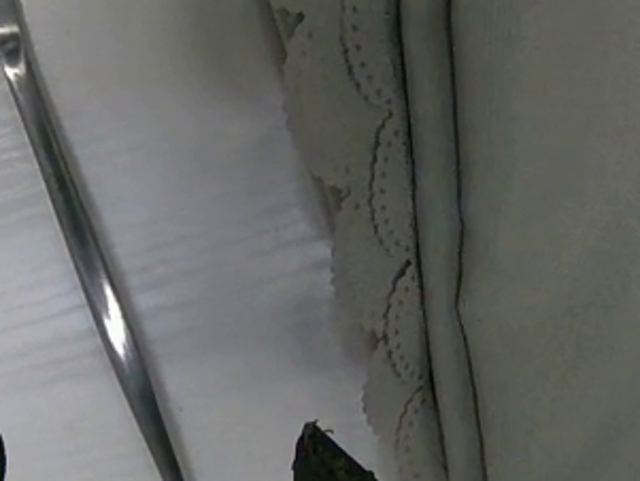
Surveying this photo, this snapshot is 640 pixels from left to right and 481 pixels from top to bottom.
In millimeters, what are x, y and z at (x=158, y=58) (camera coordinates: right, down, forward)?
(-35, -39, 180)

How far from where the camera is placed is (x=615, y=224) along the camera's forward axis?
0.671ft

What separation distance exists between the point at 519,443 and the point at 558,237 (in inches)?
2.05

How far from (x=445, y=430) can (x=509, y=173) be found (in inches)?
2.55

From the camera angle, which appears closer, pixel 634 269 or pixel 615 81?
pixel 615 81

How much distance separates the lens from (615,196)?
20.2 cm

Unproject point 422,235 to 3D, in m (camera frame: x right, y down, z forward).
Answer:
(0.022, -0.001, 0.192)

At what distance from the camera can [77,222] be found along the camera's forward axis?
0.621ft

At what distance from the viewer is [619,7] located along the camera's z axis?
0.607 feet

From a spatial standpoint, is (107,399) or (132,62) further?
(107,399)

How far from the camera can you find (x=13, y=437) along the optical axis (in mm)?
212

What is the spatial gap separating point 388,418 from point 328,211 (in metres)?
0.052

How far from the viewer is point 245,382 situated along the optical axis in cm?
21.7

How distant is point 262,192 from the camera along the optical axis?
19.7 cm

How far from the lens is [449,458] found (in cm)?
20.9

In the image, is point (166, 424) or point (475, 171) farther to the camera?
point (166, 424)

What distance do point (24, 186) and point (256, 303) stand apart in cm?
6.3

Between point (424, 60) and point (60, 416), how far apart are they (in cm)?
12.5

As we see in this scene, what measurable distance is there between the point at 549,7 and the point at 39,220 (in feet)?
0.382

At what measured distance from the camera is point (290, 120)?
166mm

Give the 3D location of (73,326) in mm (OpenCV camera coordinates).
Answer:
(-62, 21, 202)
